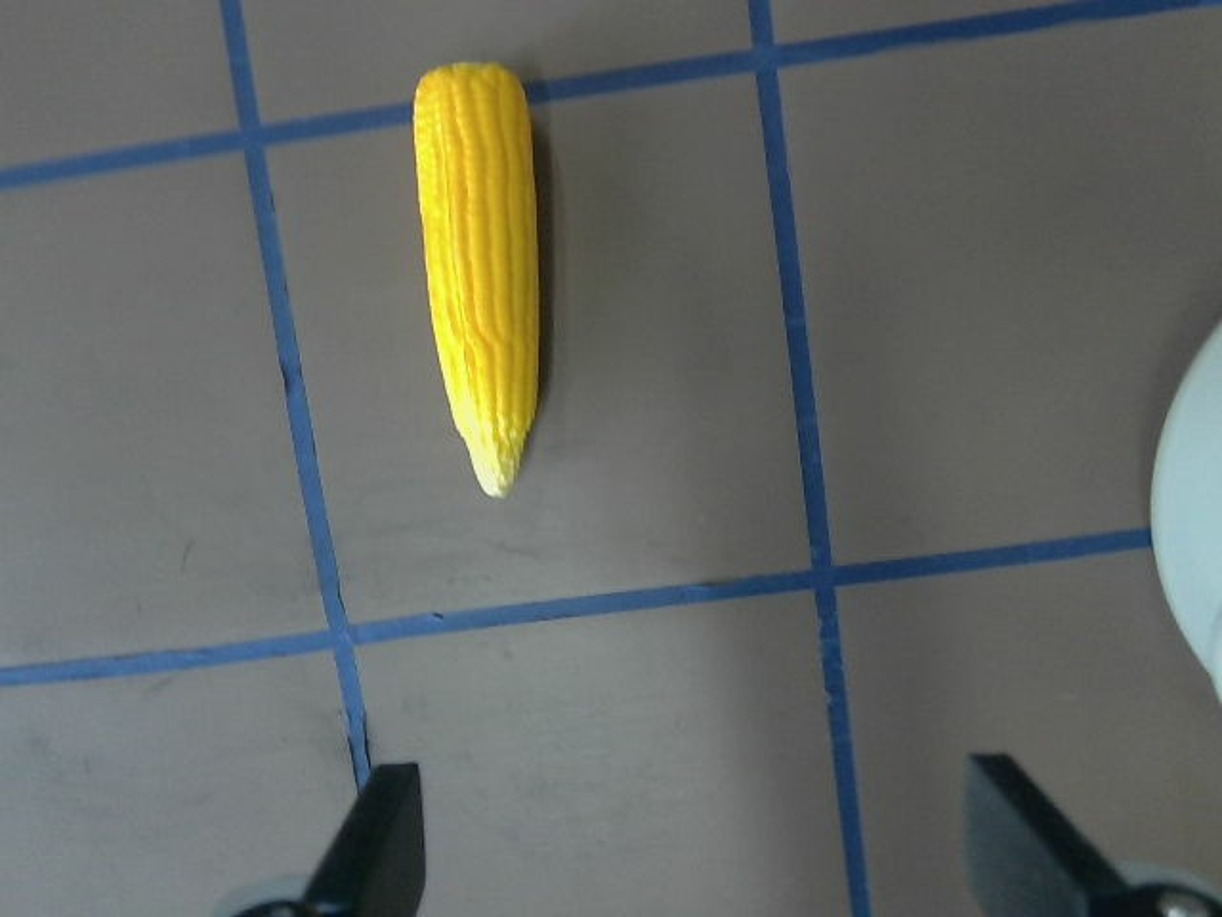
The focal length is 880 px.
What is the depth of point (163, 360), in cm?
43.9
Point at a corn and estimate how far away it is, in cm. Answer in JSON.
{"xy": [472, 123], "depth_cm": 38.1}
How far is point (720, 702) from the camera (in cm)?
45.0
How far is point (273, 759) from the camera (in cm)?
46.6
